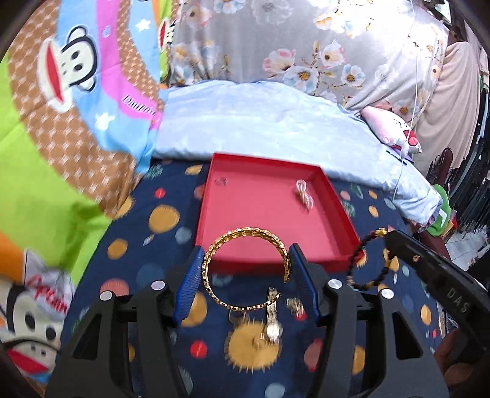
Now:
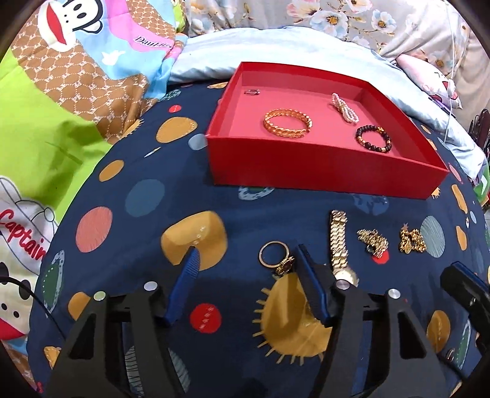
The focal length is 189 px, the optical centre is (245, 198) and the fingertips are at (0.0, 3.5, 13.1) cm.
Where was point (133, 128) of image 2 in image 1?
[127, 208]
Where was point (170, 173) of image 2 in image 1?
[165, 261]
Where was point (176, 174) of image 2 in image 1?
[170, 263]
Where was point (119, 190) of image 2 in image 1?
[129, 269]
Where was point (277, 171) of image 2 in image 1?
[235, 269]
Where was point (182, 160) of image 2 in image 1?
[172, 251]
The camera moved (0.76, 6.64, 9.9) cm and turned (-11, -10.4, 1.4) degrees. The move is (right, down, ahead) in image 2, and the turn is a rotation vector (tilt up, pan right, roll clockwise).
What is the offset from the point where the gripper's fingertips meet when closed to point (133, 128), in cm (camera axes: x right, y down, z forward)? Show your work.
In image 1: (127, 208)
Lens distortion: too large to triangulate
Estimated depth: about 23.4 cm
Right of the camera: about -16.8 cm
Down from the camera: about -10.6 cm
Offset = (right, down, depth) - fingertips = (-16.8, -10.6, 23.4) - (0.0, 3.5, 13.1) = (-16.8, -14.1, 10.3) cm
Would the fingertips close on that exact spot? no
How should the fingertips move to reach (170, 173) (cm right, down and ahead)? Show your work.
In image 1: (165, 261)
Lens distortion: too large to triangulate
Estimated depth: about 17.1 cm
Right of the camera: about -7.2 cm
Down from the camera: about -2.5 cm
Offset = (right, down, depth) - fingertips = (-7.2, -2.5, 17.1) - (0.0, 3.5, 13.1) = (-7.2, -6.0, 4.0) cm
Would the fingertips close on that exact spot? no
